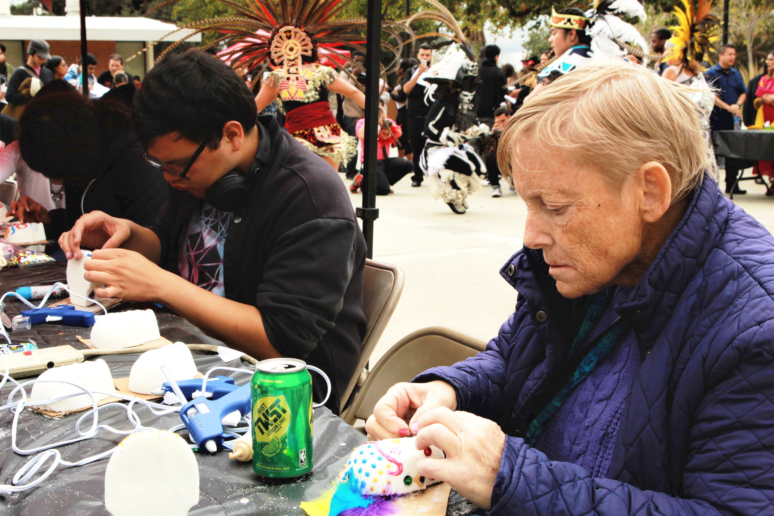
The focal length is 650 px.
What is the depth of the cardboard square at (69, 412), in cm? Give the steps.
Opposite edges: (34, 410), (123, 399)
True size: about 17.3 cm
Apparent size = sqrt((123 - 34)^2 + (410 - 399)^2) = 90 px
Depth = focal length * true size / apparent size = 650 * 17.3 / 90 = 124.9 cm
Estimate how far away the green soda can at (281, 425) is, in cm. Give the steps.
Opposite edges: (281, 357), (283, 478)
True size: about 18.4 cm
Apparent size = sqrt((283 - 281)^2 + (478 - 357)^2) = 121 px
Depth = focal length * true size / apparent size = 650 * 18.4 / 121 = 98.8 cm
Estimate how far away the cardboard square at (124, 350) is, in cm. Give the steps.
Opposite edges: (79, 341), (171, 342)
True size: about 23.2 cm
Apparent size = sqrt((171 - 79)^2 + (342 - 341)^2) = 92 px
Depth = focal length * true size / apparent size = 650 * 23.2 / 92 = 163.9 cm
